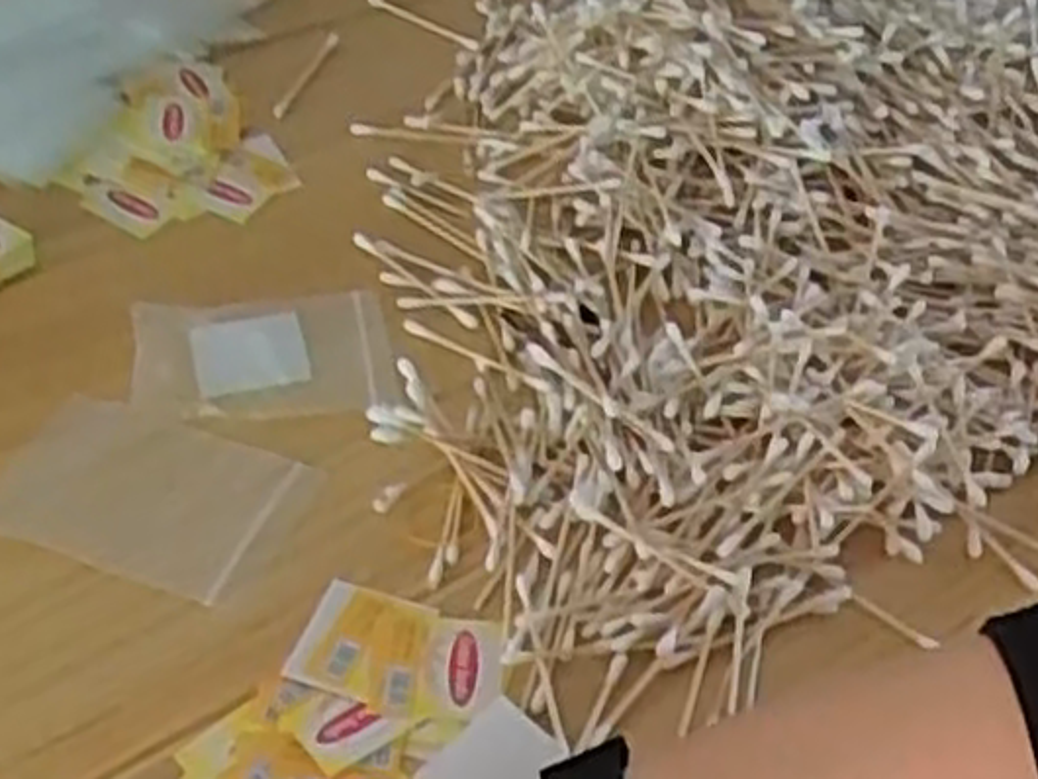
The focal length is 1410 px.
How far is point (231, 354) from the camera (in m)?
0.558
